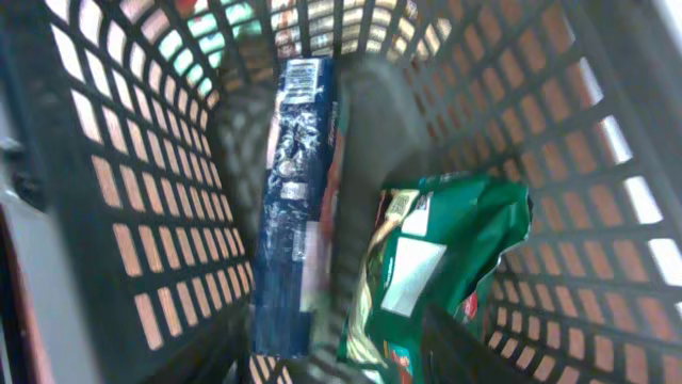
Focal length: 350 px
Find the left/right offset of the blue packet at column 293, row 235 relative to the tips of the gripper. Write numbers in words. Left four centimetres.
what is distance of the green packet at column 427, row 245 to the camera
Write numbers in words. Twenty-seven centimetres.
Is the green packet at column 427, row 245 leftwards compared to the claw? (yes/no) No.
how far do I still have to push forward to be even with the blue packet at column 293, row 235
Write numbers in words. Seventeen centimetres.
